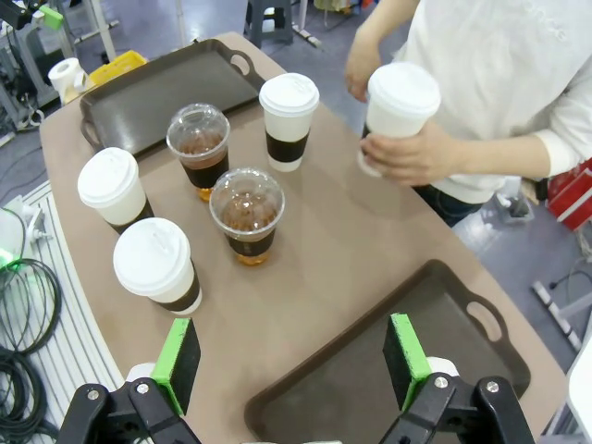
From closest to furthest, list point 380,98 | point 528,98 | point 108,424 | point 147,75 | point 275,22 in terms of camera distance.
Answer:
point 108,424, point 380,98, point 528,98, point 147,75, point 275,22

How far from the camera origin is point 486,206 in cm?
175.4

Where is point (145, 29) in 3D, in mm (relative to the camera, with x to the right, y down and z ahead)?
(-1350, -1812, 2401)

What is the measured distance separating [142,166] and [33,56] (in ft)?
7.325

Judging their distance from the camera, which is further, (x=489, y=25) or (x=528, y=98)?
(x=528, y=98)

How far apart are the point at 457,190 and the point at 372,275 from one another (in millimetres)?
303

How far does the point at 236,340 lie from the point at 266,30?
2.552m

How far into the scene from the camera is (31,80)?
5.069ft

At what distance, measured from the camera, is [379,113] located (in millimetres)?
380

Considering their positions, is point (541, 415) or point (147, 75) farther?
point (147, 75)

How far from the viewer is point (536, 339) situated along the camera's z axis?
0.481 meters

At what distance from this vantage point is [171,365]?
10.0 centimetres

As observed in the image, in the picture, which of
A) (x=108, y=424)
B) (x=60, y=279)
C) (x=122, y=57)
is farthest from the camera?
(x=122, y=57)

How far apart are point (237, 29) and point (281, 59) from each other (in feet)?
2.018

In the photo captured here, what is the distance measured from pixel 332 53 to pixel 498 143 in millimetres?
2186

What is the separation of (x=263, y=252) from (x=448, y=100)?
15.72 inches

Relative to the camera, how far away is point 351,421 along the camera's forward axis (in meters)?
0.414

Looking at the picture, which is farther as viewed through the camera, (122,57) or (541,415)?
(122,57)

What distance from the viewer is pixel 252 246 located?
427 millimetres

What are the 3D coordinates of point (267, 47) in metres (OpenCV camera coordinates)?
(-0.213, -1.362, 2.224)

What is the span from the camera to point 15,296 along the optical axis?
57.3 centimetres

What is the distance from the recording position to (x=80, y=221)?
52.4cm

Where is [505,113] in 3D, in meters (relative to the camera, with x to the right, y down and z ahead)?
(0.346, -0.196, 0.455)
